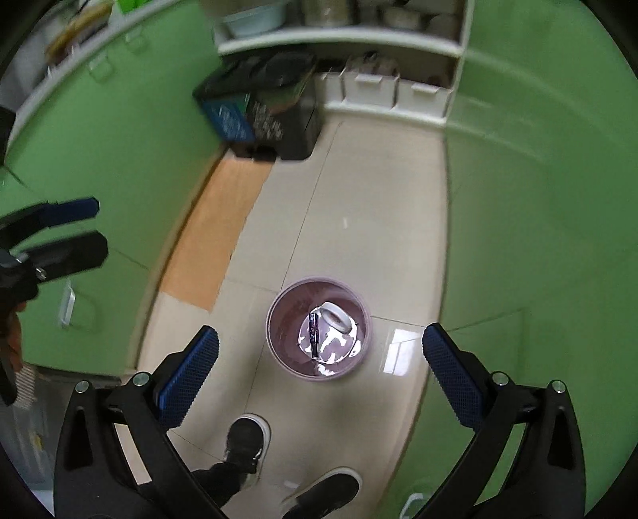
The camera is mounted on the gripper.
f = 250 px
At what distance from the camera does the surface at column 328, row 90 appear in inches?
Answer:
~32.6 inches
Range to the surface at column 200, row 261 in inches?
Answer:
~31.2 inches
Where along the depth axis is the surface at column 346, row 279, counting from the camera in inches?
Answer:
~27.5 inches
